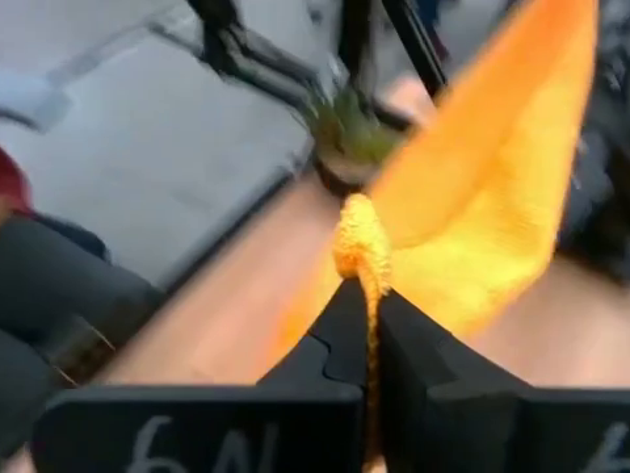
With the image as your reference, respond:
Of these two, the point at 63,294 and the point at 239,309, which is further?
the point at 63,294

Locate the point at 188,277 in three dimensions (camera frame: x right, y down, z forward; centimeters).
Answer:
(-14.2, 4.6, 47.8)

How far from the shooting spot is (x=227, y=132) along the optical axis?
5.631 feet

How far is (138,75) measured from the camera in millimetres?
1924

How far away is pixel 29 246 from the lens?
641mm

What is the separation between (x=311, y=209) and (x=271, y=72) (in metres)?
0.294

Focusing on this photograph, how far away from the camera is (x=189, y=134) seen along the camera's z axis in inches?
66.84

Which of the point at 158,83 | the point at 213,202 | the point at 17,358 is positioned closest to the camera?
the point at 17,358

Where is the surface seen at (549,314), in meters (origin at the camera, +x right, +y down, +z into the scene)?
(0.260, 0.087, 0.466)

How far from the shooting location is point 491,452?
0.040m

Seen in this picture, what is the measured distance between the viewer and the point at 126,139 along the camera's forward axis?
1.668 meters

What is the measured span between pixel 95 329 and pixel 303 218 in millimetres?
264

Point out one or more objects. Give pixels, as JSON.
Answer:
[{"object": "towel", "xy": [496, 197]}]

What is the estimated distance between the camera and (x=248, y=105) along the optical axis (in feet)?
5.978

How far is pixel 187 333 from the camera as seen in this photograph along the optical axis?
17.32 inches

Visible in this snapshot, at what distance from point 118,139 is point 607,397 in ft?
6.088

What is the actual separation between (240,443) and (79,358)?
1.310 ft

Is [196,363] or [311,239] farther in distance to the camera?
[311,239]
